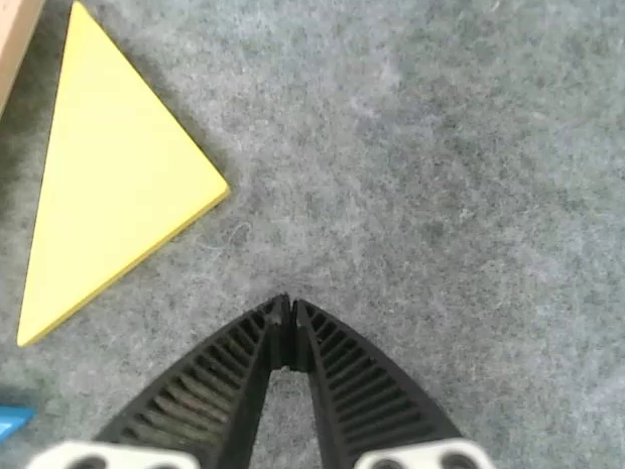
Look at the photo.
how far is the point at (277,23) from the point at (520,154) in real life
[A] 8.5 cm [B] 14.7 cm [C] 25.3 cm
[A] 8.5 cm
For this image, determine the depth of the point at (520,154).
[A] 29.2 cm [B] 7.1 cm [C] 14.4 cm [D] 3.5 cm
[C] 14.4 cm
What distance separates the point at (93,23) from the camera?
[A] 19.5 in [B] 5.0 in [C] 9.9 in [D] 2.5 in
[B] 5.0 in
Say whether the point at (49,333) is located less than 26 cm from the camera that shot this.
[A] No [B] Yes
[B] Yes
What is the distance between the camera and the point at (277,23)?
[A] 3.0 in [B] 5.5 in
[B] 5.5 in
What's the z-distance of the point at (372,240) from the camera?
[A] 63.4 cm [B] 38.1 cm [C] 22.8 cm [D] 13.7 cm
[D] 13.7 cm
